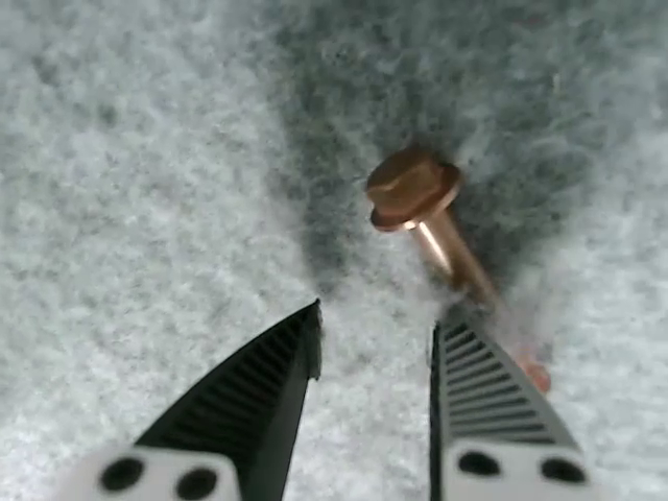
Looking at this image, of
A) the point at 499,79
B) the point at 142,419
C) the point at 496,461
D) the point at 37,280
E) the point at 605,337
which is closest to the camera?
the point at 496,461

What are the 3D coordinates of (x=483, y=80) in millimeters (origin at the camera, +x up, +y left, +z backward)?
(38, -34, -106)

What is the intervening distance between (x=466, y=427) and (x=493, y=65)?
76 millimetres

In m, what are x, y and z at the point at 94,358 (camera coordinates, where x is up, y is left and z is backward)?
(-0.038, 0.086, -0.171)

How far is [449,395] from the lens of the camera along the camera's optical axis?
3.74 inches

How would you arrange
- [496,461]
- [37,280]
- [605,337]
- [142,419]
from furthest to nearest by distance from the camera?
[142,419] → [37,280] → [605,337] → [496,461]

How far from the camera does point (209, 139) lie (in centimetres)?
12.5

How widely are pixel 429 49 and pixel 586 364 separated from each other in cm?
9.6

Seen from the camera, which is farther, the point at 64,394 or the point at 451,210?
the point at 64,394

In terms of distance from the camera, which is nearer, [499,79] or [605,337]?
[499,79]

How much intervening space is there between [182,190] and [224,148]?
0.063 feet

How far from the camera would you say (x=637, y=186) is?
0.110m

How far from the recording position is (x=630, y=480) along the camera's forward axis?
150mm

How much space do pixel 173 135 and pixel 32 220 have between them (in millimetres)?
60

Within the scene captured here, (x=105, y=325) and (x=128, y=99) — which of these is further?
(x=105, y=325)

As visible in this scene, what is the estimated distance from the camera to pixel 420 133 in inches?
4.46

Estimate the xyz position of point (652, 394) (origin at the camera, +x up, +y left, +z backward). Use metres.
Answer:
(-0.040, -0.091, -0.134)

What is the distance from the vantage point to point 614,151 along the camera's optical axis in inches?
4.22

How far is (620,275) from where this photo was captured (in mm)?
120

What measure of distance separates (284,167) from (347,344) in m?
0.059

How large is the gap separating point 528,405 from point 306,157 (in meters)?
0.076

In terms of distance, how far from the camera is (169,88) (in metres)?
0.121

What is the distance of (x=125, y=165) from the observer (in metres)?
0.133
